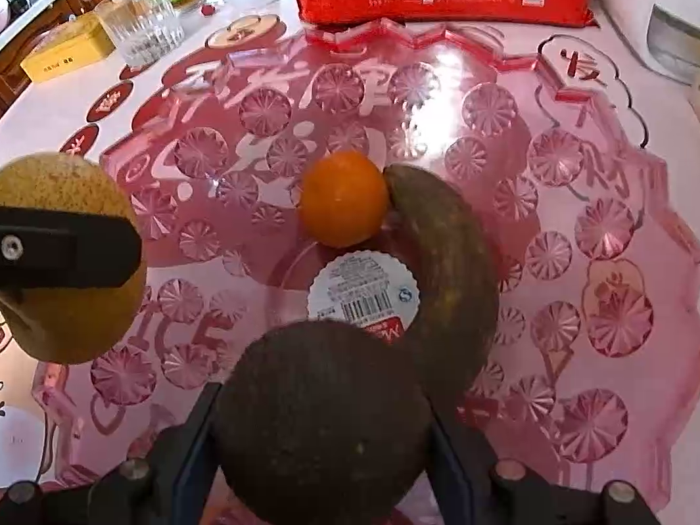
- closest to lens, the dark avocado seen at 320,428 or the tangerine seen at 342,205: the dark avocado
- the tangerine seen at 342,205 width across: 43 millimeters
